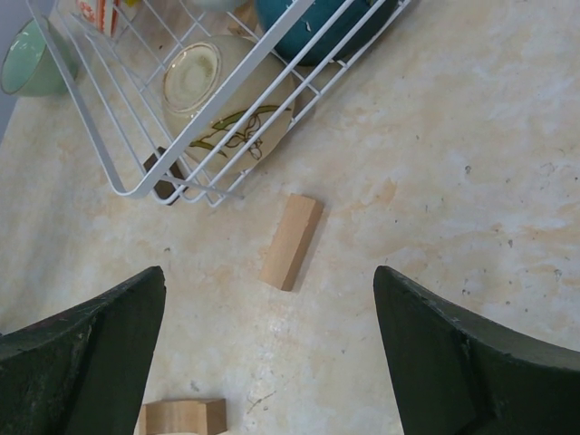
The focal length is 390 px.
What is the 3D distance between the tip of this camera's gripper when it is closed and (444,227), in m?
0.165

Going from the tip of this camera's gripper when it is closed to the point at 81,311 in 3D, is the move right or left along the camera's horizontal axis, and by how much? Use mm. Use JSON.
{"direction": "left", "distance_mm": 45}

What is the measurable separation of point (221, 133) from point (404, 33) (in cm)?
17.1

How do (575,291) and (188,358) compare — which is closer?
(575,291)

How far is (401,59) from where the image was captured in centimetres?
31.6

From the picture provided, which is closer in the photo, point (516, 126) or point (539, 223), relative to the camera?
point (539, 223)

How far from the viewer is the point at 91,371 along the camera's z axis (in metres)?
0.087

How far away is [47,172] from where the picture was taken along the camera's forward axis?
21.56 inches

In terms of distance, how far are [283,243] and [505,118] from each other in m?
0.180

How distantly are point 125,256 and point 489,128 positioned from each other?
0.366m

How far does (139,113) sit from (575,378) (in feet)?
1.635

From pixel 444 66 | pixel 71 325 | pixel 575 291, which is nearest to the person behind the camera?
pixel 71 325

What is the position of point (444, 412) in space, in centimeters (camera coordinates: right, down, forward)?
(3.5, 4.4, 8.9)

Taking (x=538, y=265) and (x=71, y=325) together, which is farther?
(x=538, y=265)

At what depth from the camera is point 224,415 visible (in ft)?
1.025

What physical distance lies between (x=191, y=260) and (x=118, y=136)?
0.216m

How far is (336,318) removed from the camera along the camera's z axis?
0.290 meters

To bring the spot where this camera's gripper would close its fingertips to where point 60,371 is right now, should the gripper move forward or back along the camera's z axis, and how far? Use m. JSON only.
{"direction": "back", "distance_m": 0.074}

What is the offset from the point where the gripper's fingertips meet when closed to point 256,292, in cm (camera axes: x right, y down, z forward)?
(-2.1, 4.1, 18.0)

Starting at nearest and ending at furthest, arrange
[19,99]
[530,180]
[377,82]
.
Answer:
[530,180] < [377,82] < [19,99]

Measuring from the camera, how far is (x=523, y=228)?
246 mm

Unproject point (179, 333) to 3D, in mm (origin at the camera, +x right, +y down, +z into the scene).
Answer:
(-102, 107, 358)

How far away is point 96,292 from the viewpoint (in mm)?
431

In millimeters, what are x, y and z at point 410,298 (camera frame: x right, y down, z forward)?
(34, 23, 111)

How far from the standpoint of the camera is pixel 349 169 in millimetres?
315

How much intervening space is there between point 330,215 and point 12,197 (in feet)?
1.744

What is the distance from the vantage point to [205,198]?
38.4 cm
